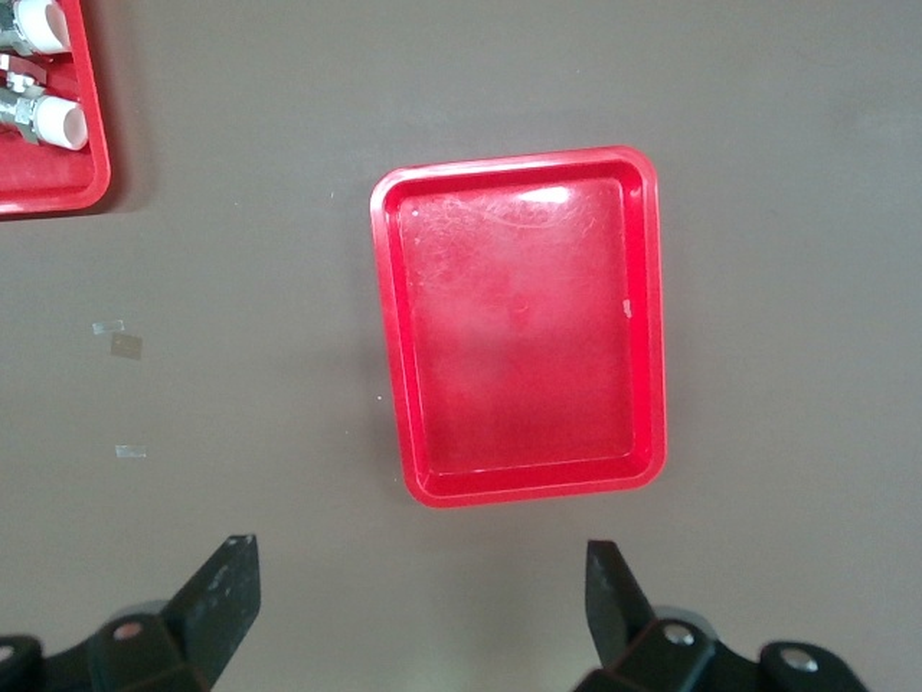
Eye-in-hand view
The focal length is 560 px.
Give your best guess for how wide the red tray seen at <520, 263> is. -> about 26.3 centimetres
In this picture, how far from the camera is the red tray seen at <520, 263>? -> about 55.1 centimetres
